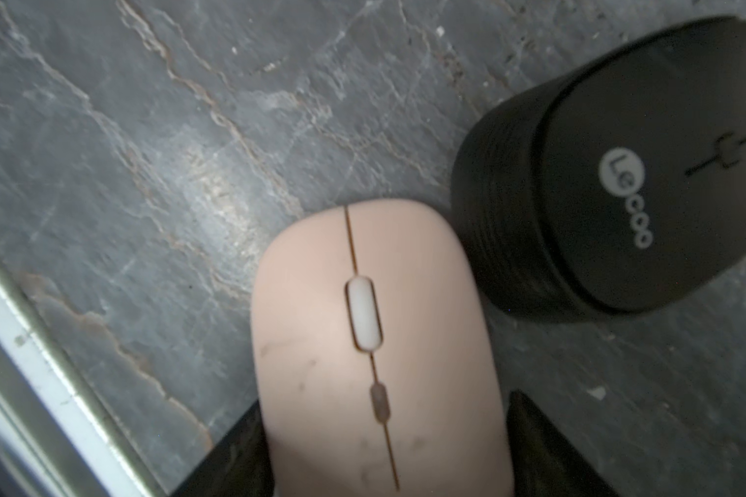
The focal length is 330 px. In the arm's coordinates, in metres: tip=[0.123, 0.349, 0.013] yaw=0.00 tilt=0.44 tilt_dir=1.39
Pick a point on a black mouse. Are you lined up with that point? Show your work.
Black mouse: at (623, 188)
Going straight down, the gripper lands at: (399, 395)
Error right in the picture ≈ 0.043 m
Error up in the picture ≈ 0.058 m
Picture right, in the arm's axes = (cos(yaw), sin(yaw)) = (cos(0.00), sin(0.00)) = (1.000, 0.000)
Picture up, in the arm's axes = (-sin(yaw), cos(yaw)) = (0.000, 1.000)
Move = error right × picture right + error up × picture up = 0.043 × (1.000, 0.000) + 0.058 × (0.000, 1.000) = (0.043, 0.058) m
New position = tip + move = (0.123, 0.349) + (0.043, 0.058) = (0.166, 0.407) m
Length of the move = √(0.043² + 0.058²) = 0.072 m
Lined up (within 0.02 m)? 0.072 ≥ 0.02, so no
